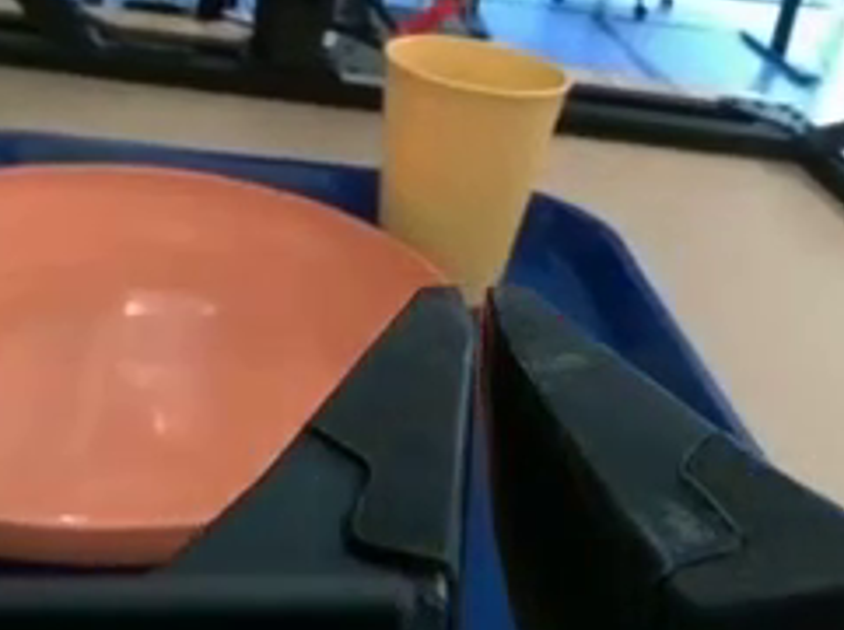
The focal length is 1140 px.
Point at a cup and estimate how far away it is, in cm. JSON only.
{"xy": [478, 96], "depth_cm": 47.7}
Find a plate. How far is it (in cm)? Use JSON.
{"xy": [40, 348], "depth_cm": 43.4}
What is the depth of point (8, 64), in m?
0.770
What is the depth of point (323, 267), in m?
0.491
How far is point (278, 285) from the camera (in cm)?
48.8
